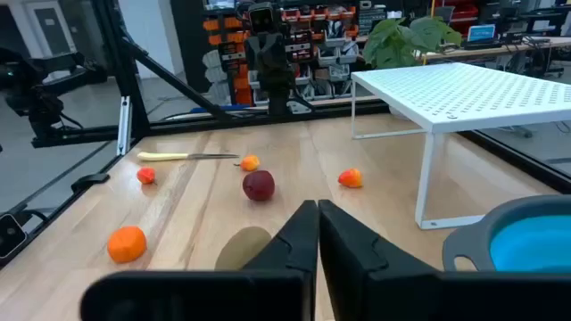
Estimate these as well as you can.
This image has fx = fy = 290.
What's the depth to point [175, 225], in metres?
0.395 metres
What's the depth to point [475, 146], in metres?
0.533 metres
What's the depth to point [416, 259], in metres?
0.062 metres
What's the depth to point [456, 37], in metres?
0.608 metres
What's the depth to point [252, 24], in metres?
0.546 metres
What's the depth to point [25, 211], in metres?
0.403 metres
